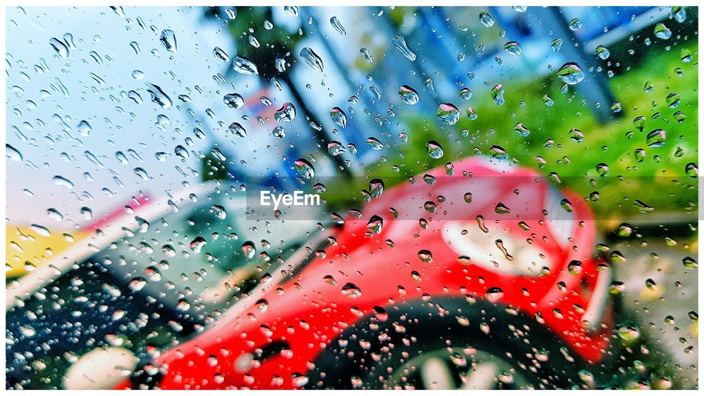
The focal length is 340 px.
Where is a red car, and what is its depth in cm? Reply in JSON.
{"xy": [415, 297], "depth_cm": 85.3}
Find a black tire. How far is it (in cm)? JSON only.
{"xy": [439, 337], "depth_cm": 83.9}
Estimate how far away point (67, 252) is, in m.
0.829
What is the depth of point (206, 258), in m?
0.859
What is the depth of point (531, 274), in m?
0.852
